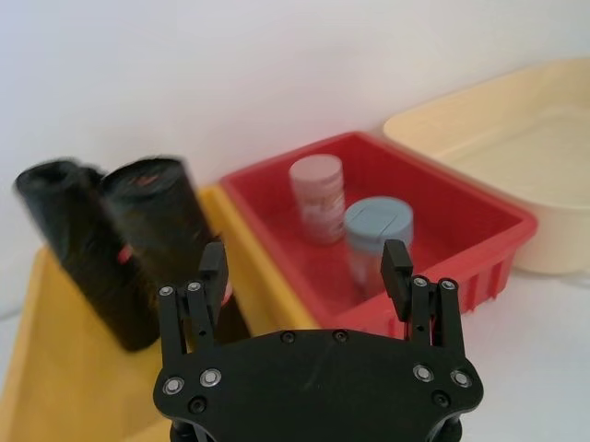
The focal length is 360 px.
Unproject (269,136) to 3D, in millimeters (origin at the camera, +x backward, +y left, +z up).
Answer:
(-413, 28, 97)

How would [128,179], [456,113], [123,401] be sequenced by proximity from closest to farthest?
1. [128,179]
2. [123,401]
3. [456,113]

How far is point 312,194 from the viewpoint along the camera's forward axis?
355mm

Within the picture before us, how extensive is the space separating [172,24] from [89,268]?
0.221 meters

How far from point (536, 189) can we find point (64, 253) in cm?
50.7

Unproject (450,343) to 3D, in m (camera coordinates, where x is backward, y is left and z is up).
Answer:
(-0.129, -0.056, -0.044)

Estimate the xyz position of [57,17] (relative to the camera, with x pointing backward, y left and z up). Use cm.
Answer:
(-27.8, 18.3, 15.8)

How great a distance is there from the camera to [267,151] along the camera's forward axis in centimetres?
41.9

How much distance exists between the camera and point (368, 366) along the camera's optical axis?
108 millimetres

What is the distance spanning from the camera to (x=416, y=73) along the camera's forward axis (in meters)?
0.480

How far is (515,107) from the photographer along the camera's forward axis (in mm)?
563

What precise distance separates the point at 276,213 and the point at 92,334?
230mm

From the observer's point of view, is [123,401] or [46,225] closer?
[46,225]

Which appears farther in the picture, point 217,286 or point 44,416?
point 44,416

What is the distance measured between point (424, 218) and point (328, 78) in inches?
7.62

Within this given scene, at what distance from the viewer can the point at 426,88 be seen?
0.499 m

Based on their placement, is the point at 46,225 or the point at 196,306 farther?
the point at 46,225

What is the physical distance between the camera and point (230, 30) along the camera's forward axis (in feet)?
1.133

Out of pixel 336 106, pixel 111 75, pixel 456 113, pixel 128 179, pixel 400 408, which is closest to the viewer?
pixel 400 408

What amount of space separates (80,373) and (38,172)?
165mm

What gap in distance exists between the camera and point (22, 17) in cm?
26.8

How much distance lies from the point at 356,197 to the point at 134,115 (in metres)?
0.267

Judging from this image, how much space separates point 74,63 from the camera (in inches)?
11.58
